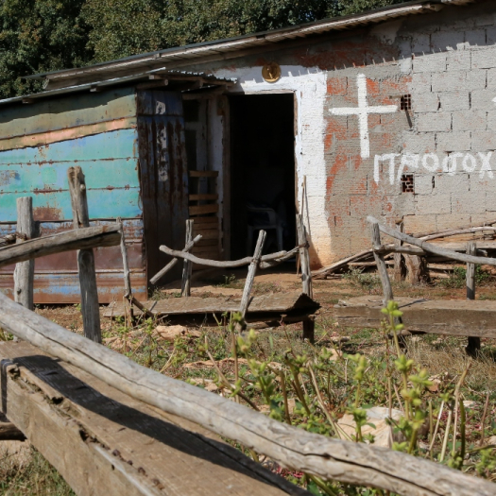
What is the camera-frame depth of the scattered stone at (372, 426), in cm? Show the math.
Edges: (336, 423), (393, 436)
Physical size parallel to the image plane ≈ 28.8 cm
Apparent size = √((393 - 336)² + (436 - 423)²) = 58 px
Focal length ≈ 750 px
Depth = focal length × physical size / apparent size = 750 × 28.8 / 58 = 372.4 cm
